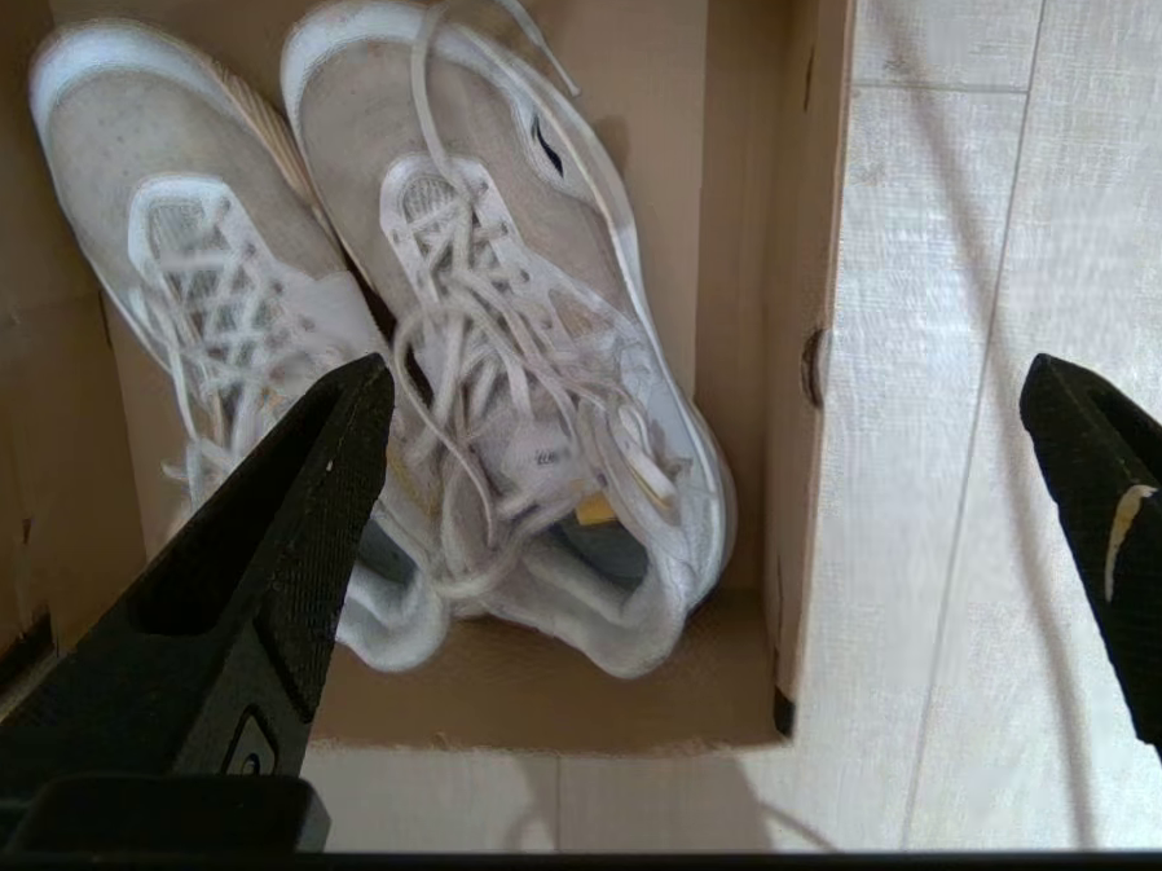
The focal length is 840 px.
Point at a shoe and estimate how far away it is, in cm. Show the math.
Pixel: (461, 167)
Edges: (417, 5), (627, 675)
Apparent size = √((627 − 417)² + (675 − 5)²) = 702 px
Real size ≈ 26.5 cm
Distance = focal length × real size ÷ apparent size = 840 × 26.5 ÷ 702 = 31.7 cm
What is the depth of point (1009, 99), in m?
0.36
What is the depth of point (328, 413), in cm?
10.6
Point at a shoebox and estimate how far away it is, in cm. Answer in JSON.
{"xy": [696, 27], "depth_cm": 35.5}
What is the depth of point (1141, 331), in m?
0.39
